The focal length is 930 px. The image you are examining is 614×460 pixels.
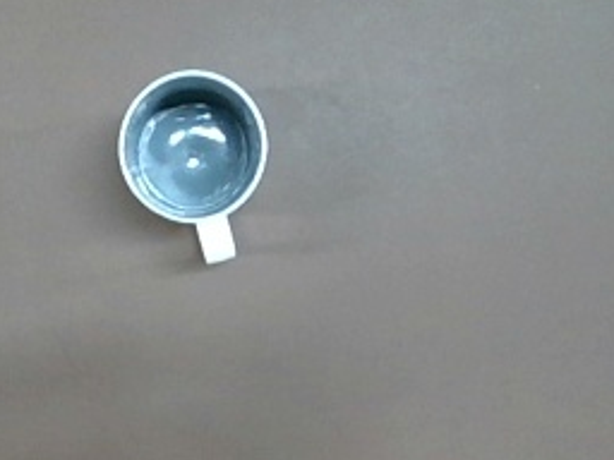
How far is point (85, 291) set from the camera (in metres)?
0.597

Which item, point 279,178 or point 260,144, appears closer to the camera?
point 260,144

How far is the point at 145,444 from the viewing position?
0.604m

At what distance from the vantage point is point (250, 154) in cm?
55.9

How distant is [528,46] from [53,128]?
11.92 inches

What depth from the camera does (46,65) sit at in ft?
1.943

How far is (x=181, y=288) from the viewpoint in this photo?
0.605 meters

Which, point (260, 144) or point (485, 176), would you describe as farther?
point (485, 176)

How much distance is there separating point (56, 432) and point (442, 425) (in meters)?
0.259

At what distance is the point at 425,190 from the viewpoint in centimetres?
62.1

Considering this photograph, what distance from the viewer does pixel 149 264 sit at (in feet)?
1.976

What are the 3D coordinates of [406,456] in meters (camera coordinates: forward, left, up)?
(0.624, -0.067, -0.153)

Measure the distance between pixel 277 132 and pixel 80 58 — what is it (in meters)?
0.133

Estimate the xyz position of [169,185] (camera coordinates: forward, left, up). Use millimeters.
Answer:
(579, 86, 27)

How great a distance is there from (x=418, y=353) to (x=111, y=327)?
203mm

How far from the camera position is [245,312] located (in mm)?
610

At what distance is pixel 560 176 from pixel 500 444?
179 mm

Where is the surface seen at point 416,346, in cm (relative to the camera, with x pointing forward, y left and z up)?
(62.3, -7.1, -7.8)

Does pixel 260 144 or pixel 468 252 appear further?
pixel 468 252

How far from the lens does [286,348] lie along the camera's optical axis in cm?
61.4

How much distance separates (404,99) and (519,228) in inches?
4.40
